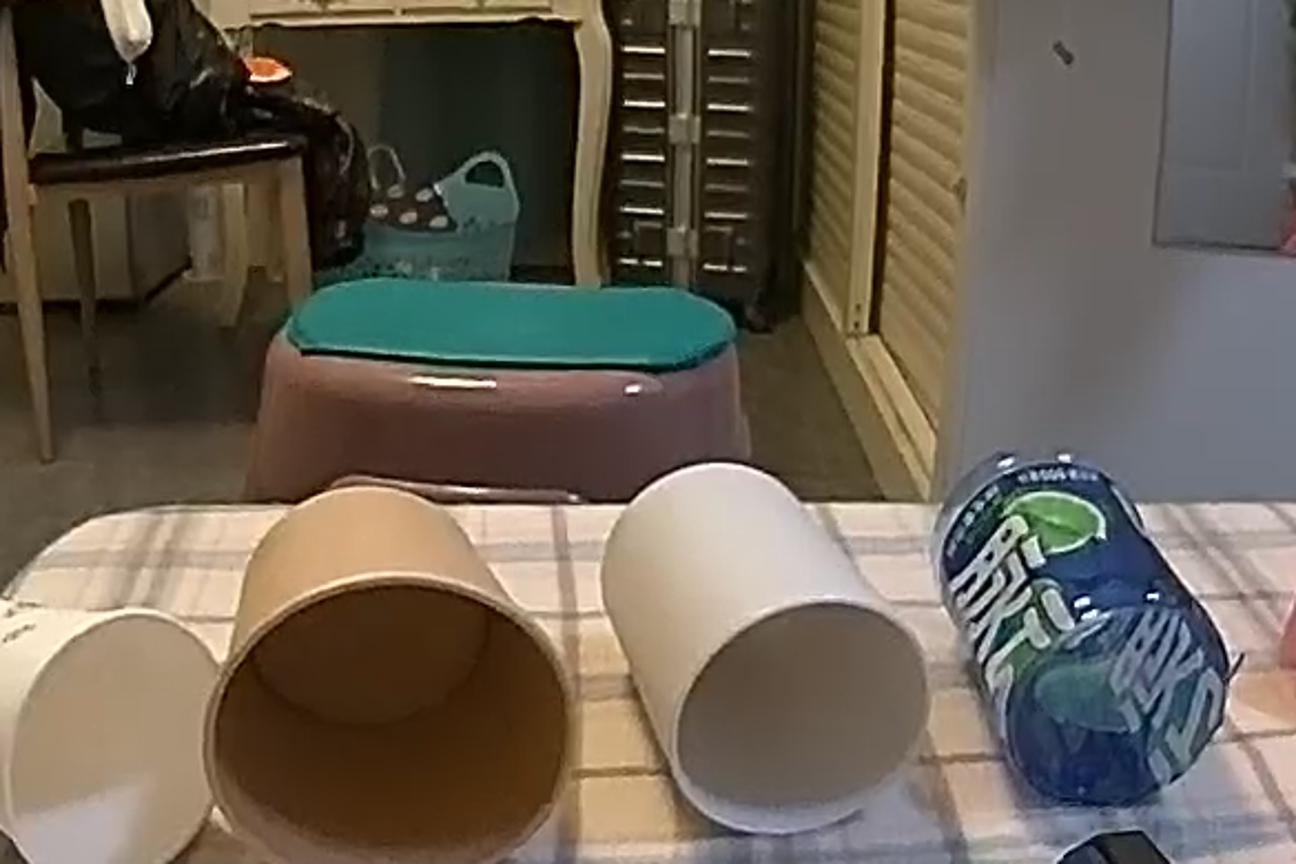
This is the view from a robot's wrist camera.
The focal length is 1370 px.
Operator: Once the photo is flipped left to right, which side of the frame holds the brown cup at <391, 710>, left or right?
Robot: right
Operator: If the picture were reflected across its vertical centre line, is the blue bottle at <1104, 670> then to the right or left of the brown cup at <391, 710>?
Robot: left
